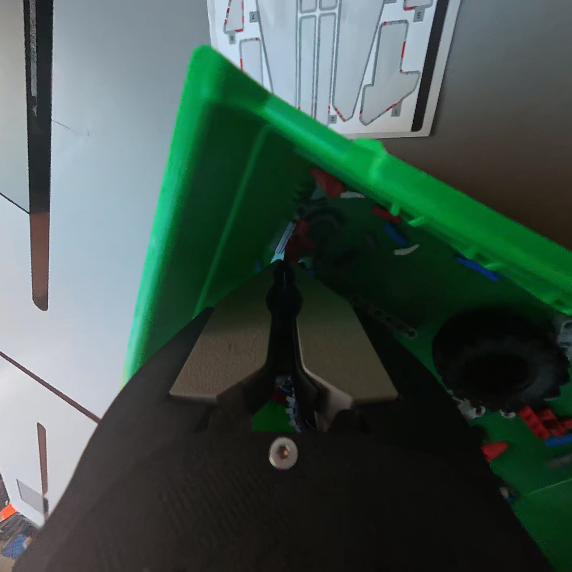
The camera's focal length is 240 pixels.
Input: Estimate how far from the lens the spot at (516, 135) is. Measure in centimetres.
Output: Roughly 10.7 cm from the viewpoint.
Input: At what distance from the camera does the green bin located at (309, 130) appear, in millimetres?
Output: The green bin located at (309, 130) sits about 56 mm away.
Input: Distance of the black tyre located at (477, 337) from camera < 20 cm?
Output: Yes
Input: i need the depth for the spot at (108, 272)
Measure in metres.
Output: It's roughly 0.216 m from the lens.
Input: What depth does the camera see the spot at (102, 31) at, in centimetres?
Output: Somewhere near 13.5 cm.
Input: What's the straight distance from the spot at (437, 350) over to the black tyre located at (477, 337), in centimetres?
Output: Straight line: 2.3 cm.
